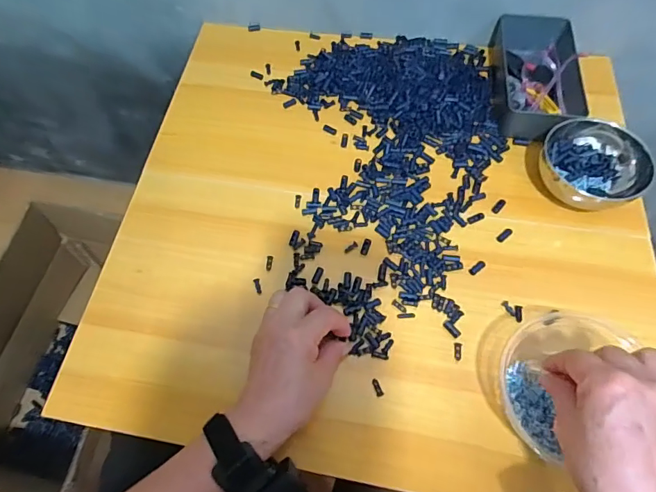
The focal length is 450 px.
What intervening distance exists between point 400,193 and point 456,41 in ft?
0.915

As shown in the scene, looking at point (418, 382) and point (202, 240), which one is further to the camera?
point (202, 240)

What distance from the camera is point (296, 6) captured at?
2.127 feet

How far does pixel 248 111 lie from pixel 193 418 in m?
0.390

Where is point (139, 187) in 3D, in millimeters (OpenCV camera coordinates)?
(-229, -71, 520)

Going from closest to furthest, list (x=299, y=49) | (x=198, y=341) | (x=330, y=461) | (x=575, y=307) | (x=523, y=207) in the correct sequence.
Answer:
(x=330, y=461) → (x=198, y=341) → (x=575, y=307) → (x=523, y=207) → (x=299, y=49)

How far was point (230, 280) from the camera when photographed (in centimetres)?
47.9

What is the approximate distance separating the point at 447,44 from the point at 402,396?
1.647 feet

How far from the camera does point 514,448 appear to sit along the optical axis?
1.385 feet

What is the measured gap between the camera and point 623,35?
0.624 meters

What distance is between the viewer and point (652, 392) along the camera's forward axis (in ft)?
1.041

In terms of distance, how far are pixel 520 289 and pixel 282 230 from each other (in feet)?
0.863

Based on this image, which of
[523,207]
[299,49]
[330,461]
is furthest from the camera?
[299,49]

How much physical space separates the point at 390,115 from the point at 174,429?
1.474 ft

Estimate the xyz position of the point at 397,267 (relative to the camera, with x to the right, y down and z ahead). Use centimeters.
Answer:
(7.3, 2.3, 50.0)

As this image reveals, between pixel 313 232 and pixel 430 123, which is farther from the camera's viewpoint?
pixel 430 123

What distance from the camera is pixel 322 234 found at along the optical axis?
0.515 m

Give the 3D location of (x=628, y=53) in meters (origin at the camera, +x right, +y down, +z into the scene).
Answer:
(0.392, -0.255, 0.636)

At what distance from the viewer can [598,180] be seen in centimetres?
54.4

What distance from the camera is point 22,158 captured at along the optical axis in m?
1.152

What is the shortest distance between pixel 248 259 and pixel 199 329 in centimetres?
9.5

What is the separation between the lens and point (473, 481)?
0.406 m

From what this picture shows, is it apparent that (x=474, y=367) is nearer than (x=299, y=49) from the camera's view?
Yes
